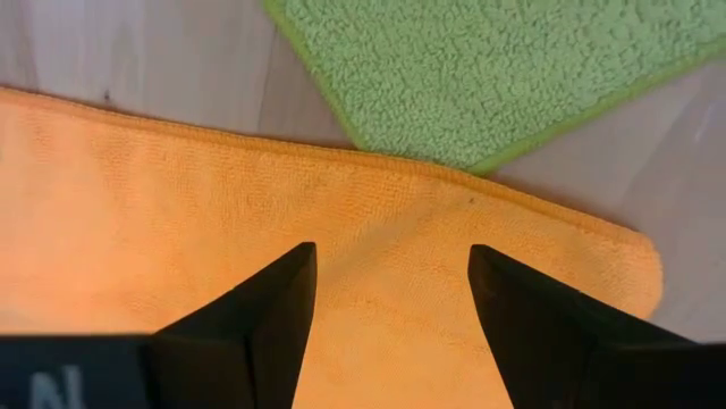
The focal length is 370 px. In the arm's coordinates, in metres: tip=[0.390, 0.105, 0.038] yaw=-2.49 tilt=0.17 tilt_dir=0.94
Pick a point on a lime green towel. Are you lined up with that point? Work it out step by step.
Lime green towel: pixel (457, 78)
Going straight down, the gripper lands at: (407, 211)
Gap right in the image: about 0.015 m
Gap up in the image: about 0.050 m
Image right, in the arm's axes = (cos(yaw), sin(yaw)) = (cos(-2.49), sin(-2.49)) = (-0.795, -0.606)
Image up, in the arm's axes = (-sin(yaw), cos(yaw)) = (0.606, -0.795)
Move = gap right * image right + gap up * image up = 0.015 * (-0.795, -0.606) + 0.050 * (0.606, -0.795) = (0.018, -0.049) m
Target = tip + move = (0.390, 0.105) + (0.018, -0.049) = (0.408, 0.056) m
Length of the move = sqrt(0.018^2 + (-0.049)^2) = 0.052 m
Lined up (within 0.02 m)? 0.052 >= 0.02, so no
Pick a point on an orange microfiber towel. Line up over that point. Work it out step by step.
Orange microfiber towel: pixel (154, 208)
Going straight down, the gripper lands at: (407, 211)
Gap right in the image: about -0.114 m
Gap up in the image: about -0.007 m
Image right, in the arm's axes = (cos(yaw), sin(yaw)) = (cos(-2.49), sin(-2.49)) = (-0.795, -0.606)
Image up, in the arm's axes = (-sin(yaw), cos(yaw)) = (0.606, -0.795)
Move = gap right * image right + gap up * image up = -0.114 * (-0.795, -0.606) + (-0.007) * (0.606, -0.795) = (0.086, 0.075) m
Target = tip + move = (0.390, 0.105) + (0.086, 0.075) = (0.476, 0.180) m
Length of the move = sqrt(0.086^2 + 0.075^2) = 0.114 m
Already lined up (within 0.02 m)? 0.114 >= 0.02, so no
